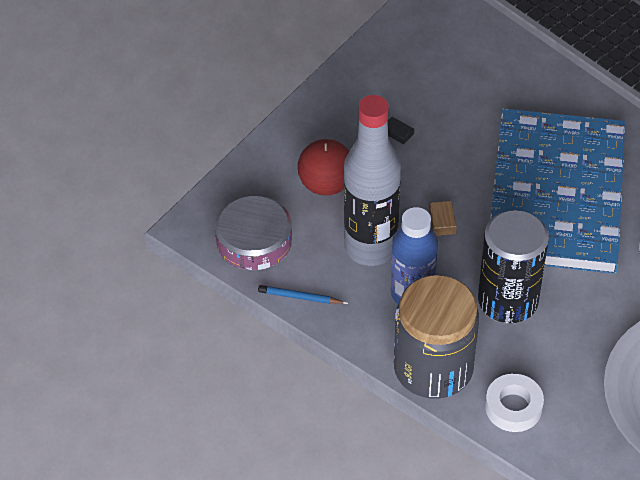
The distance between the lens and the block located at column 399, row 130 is 1.95 m.
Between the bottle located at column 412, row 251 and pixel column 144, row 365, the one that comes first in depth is the bottle located at column 412, row 251.
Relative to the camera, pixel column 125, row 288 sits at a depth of 2.69 m.
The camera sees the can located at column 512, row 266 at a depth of 1.71 m.
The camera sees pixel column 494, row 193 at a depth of 1.88 m.
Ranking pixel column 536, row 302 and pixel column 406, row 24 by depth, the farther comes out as pixel column 406, row 24.
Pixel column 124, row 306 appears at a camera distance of 2.67 m.
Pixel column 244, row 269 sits 1.84 m from the camera.
